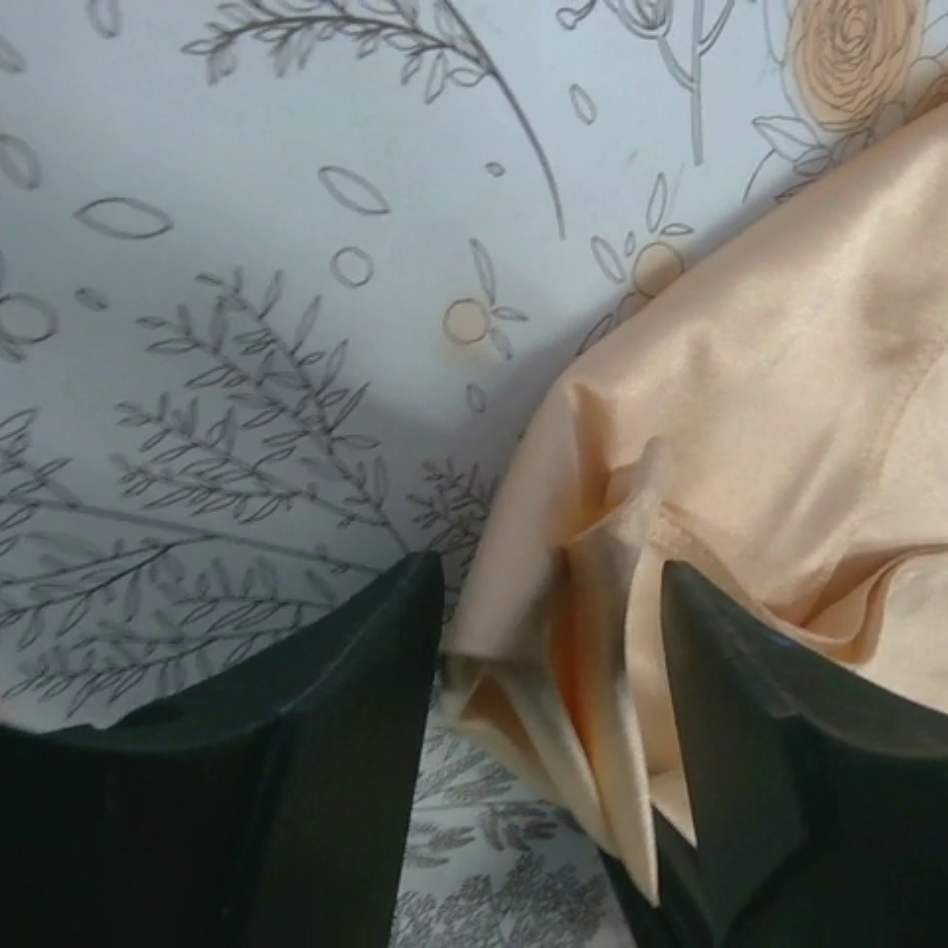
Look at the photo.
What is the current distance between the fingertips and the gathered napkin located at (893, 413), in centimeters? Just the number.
10.7
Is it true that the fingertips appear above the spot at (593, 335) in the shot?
no
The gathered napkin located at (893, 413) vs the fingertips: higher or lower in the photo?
higher
